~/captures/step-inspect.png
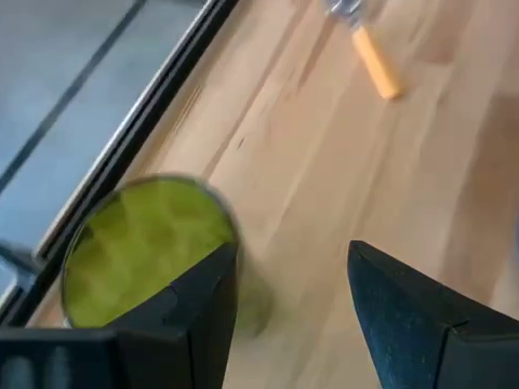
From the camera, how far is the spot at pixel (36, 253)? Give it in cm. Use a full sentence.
As far as I can tell, the spot at pixel (36, 253) is 35.1 cm from the camera.

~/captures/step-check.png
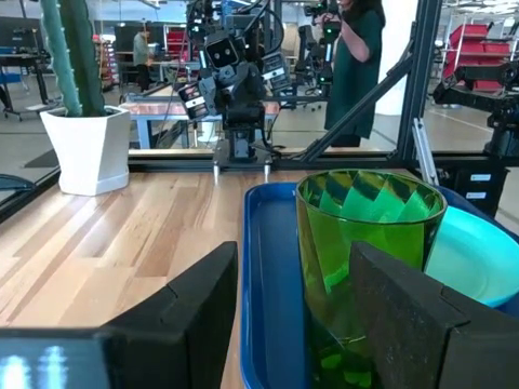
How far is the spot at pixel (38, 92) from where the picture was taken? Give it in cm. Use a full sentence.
From the lens, the spot at pixel (38, 92) is about 462.9 cm away.

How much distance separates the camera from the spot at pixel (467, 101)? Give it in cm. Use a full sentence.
The camera's distance to the spot at pixel (467, 101) comes out to 76.5 cm.

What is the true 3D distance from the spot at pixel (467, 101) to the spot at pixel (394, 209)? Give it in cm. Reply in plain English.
Straight-line distance, the spot at pixel (467, 101) to the spot at pixel (394, 209): 68.7 cm.

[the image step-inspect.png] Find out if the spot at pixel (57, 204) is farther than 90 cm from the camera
yes

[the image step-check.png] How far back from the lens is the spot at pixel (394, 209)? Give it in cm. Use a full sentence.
The spot at pixel (394, 209) appears at a camera distance of 23.0 cm.

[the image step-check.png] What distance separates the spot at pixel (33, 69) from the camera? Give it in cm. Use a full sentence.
The camera is separated from the spot at pixel (33, 69) by 451.7 cm.

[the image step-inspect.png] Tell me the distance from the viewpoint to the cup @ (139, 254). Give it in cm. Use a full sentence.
From where the picture was taken, the cup @ (139, 254) is about 19.3 cm away.

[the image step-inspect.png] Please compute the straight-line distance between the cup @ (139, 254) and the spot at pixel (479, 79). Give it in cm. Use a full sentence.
From the cup @ (139, 254) to the spot at pixel (479, 79) it is 35.3 cm.

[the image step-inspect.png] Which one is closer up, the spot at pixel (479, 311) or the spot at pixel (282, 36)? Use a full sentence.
When the spot at pixel (479, 311) and the spot at pixel (282, 36) are compared by distance to the camera, the closer is the spot at pixel (479, 311).

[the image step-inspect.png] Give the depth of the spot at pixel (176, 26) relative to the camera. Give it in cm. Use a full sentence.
In camera coordinates, the spot at pixel (176, 26) has a depth of 181.0 cm.

